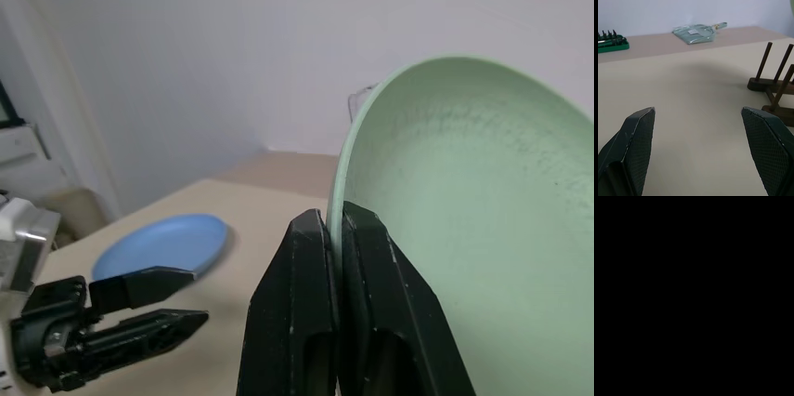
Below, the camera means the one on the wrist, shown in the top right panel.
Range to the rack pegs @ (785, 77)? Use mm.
In camera coordinates, the rack pegs @ (785, 77) has a depth of 224 mm.
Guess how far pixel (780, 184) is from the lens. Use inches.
Pixel (780, 184) sits 2.6 in from the camera.
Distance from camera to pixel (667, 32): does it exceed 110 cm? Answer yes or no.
No
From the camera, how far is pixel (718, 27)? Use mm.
The distance between the lens and pixel (718, 27) is 628 mm.
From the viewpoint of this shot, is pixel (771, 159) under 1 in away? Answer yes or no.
No
